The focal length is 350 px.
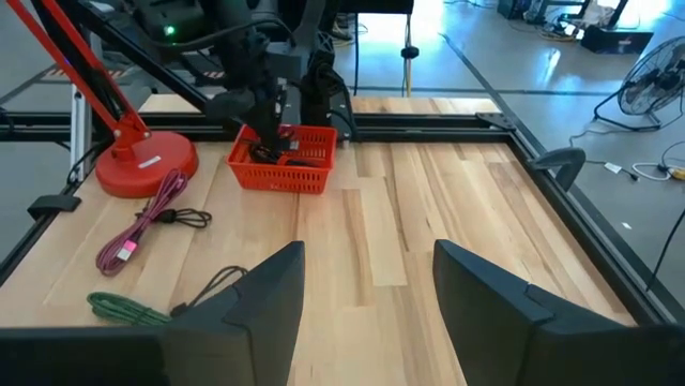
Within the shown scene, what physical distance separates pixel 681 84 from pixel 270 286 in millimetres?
3324

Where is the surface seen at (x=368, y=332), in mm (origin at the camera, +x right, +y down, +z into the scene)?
(31, 146, 366)

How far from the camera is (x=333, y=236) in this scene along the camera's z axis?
0.465 meters

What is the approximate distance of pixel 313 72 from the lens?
55.0cm

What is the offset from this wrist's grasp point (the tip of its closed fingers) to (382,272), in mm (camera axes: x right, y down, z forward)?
(42, 77, 316)

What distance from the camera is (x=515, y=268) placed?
1.433 feet

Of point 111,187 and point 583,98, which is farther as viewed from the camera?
point 583,98

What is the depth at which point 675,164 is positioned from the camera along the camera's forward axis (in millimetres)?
2124

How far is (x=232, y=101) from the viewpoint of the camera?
0.389 metres

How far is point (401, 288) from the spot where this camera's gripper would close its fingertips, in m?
0.320

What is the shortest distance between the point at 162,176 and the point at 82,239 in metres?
0.128

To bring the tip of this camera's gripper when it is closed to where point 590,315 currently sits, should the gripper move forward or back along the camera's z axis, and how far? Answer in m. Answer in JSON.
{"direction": "back", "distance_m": 0.046}

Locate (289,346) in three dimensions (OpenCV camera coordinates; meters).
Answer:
(-0.012, 0.037, 0.085)

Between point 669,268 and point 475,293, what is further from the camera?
point 669,268

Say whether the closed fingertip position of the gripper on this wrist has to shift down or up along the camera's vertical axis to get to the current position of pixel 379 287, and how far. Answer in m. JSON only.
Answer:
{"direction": "down", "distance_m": 0.090}

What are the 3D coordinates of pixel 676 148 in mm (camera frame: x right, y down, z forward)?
(2217, -305, 2259)

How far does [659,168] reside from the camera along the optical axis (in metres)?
2.082

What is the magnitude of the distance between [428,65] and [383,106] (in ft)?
9.068

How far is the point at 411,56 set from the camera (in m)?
1.196

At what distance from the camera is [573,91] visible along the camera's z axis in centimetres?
288.3

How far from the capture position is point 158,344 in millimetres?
35

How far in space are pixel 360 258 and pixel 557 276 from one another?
0.247 m

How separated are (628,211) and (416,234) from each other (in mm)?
1921

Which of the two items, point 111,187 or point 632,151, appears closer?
point 111,187

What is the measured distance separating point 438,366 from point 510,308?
1.047ft

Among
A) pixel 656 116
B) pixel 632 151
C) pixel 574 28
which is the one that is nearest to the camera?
pixel 632 151

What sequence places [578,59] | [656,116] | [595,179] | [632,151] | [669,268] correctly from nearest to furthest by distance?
[669,268] < [595,179] < [632,151] < [656,116] < [578,59]
